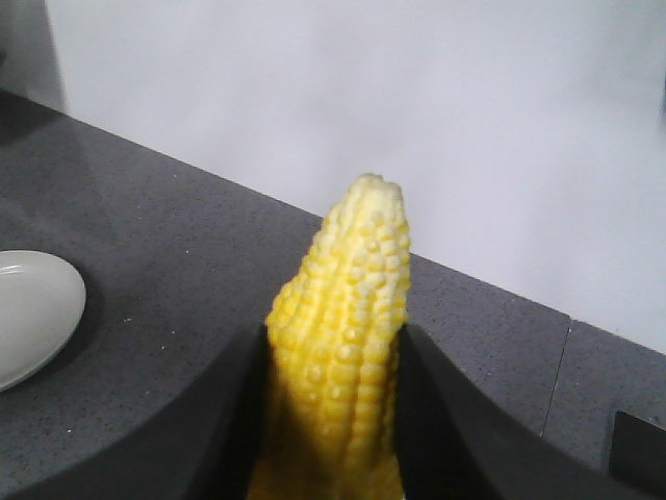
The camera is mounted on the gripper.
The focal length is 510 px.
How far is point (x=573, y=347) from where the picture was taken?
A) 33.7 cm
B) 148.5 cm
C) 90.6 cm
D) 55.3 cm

D

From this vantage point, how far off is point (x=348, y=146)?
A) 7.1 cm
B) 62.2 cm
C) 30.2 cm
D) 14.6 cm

B

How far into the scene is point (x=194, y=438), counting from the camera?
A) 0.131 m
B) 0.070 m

B

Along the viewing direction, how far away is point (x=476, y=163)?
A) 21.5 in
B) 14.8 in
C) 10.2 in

A

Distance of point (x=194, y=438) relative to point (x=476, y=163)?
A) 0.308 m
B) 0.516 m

B

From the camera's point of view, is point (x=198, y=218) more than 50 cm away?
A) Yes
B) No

A

